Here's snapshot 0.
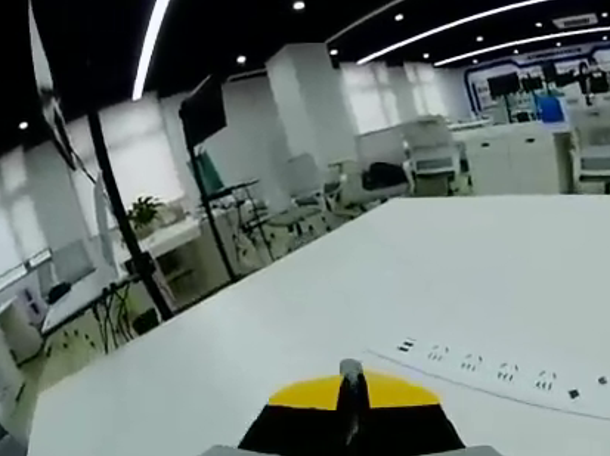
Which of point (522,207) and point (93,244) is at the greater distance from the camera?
point (93,244)
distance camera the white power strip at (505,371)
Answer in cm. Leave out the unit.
24
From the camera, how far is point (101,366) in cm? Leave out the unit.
50
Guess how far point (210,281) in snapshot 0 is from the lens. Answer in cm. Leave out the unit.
315
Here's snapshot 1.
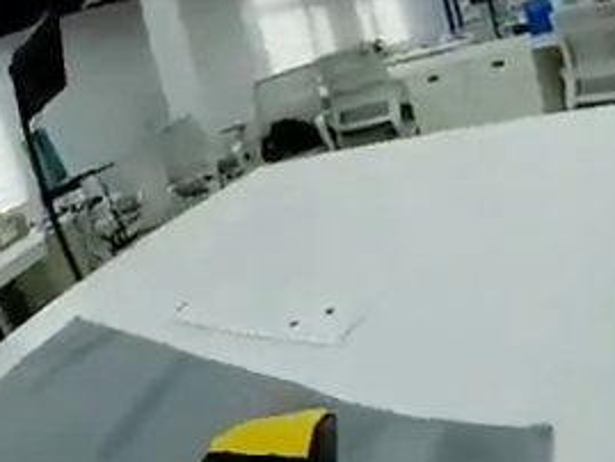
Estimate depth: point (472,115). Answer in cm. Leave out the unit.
255
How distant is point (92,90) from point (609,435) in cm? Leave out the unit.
542
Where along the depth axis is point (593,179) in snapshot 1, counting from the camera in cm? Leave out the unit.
44
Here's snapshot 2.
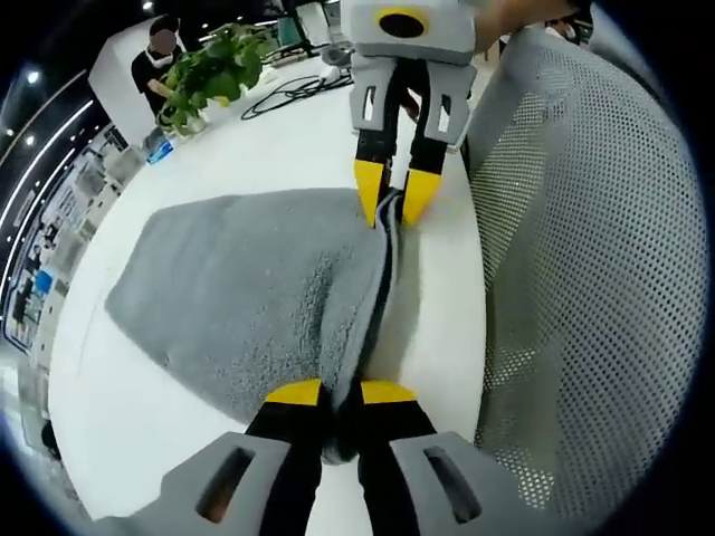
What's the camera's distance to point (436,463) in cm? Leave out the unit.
5
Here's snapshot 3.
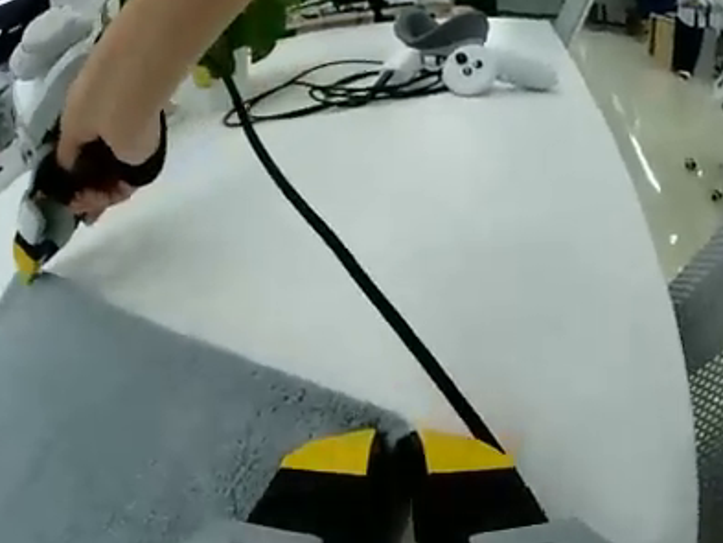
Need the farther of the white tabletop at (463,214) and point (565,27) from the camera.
point (565,27)
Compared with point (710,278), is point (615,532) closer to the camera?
Yes.
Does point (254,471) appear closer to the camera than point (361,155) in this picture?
Yes.
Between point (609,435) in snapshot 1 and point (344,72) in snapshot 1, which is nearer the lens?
point (609,435) in snapshot 1
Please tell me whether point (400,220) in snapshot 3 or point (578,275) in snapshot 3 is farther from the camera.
point (400,220) in snapshot 3
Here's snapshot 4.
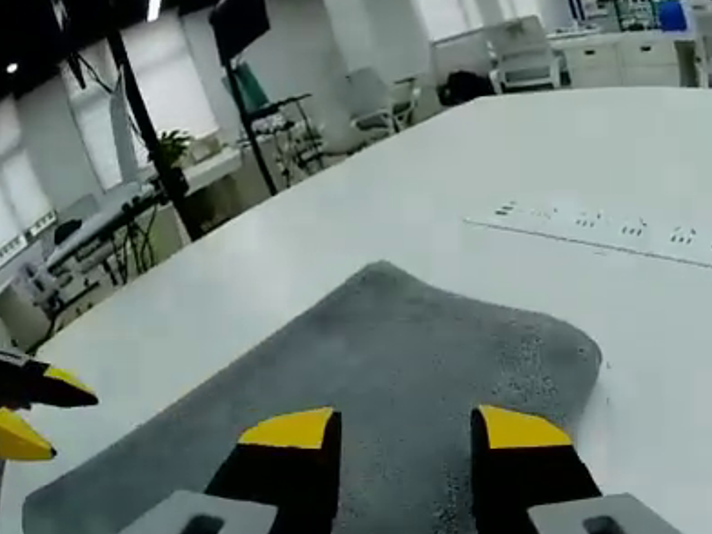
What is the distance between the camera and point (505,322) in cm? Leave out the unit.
18
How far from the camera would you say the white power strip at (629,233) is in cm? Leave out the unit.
24
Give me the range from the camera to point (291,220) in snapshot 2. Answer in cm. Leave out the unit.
18
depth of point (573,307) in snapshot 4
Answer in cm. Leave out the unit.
21
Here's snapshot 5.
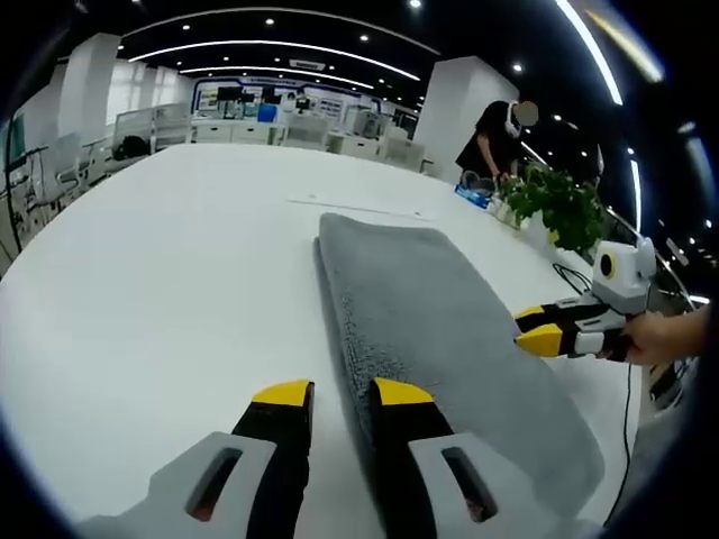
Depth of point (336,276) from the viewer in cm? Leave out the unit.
19
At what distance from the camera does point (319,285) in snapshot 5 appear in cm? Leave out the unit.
20
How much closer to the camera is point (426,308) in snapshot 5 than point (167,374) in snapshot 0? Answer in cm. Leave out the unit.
25
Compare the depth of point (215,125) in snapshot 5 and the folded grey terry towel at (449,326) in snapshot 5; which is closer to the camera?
folded grey terry towel at (449,326) in snapshot 5
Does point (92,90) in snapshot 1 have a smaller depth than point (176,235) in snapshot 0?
No.
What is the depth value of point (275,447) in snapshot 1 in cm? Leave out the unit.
10
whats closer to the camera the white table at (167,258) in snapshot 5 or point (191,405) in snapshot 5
point (191,405) in snapshot 5
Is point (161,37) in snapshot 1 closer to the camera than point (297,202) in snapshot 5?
No.
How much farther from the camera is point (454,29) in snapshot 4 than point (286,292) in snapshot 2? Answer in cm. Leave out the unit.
460
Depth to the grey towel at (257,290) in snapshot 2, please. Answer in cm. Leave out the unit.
15
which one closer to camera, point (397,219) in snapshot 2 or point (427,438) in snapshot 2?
point (427,438) in snapshot 2
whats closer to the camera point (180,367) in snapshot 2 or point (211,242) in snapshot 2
point (180,367) in snapshot 2
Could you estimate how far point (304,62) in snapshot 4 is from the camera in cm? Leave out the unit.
450
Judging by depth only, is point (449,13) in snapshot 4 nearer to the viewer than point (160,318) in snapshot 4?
No.
